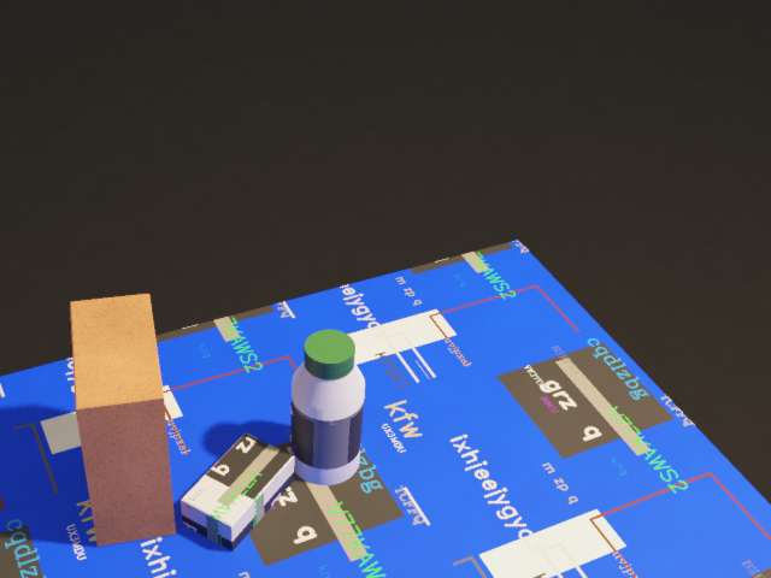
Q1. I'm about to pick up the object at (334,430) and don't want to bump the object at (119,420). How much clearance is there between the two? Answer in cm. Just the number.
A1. 7.7

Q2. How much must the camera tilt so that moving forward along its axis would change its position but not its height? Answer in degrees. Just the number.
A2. 39

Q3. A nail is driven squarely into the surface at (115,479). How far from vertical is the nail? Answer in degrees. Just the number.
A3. 90

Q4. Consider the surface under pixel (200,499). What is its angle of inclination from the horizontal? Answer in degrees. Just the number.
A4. 0

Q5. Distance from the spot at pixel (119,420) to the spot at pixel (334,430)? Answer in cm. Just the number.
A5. 13.5

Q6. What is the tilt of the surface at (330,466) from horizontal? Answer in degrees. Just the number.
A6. 89

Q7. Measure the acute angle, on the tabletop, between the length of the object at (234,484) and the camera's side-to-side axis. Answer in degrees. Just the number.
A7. 60

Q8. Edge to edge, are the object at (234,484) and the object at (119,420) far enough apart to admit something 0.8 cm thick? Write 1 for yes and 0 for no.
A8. 0

